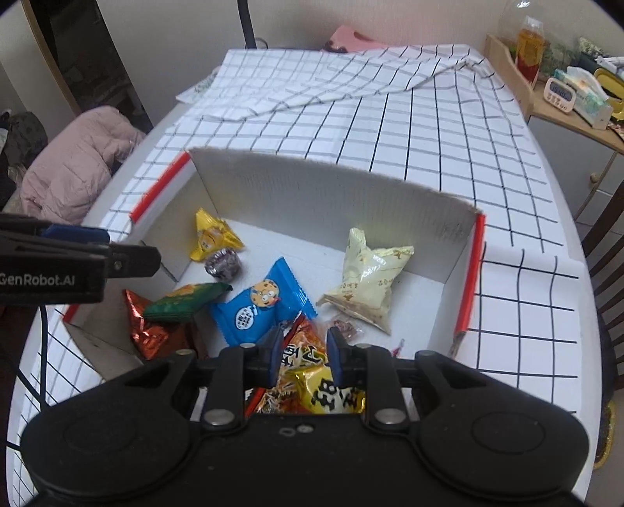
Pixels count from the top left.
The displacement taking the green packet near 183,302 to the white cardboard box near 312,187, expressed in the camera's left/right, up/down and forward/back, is 10.6 cm to the right, 9.8 cm up and 2.3 cm forward.
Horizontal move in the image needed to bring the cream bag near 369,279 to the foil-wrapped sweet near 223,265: left.
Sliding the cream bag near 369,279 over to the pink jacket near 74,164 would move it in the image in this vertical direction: up.
